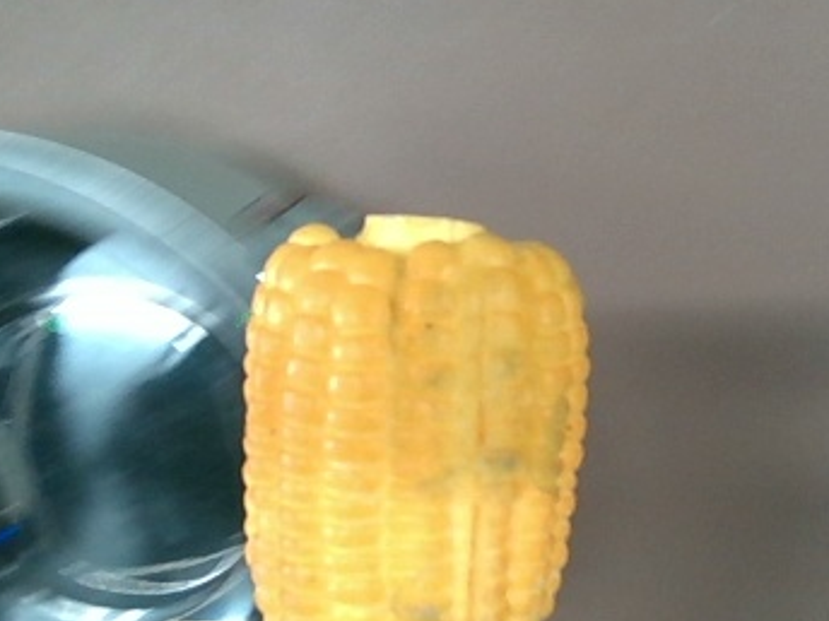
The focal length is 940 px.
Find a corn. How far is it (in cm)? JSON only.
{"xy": [418, 345], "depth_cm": 12.0}
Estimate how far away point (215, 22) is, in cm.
35.3
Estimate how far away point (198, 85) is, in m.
0.358
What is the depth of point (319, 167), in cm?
36.3
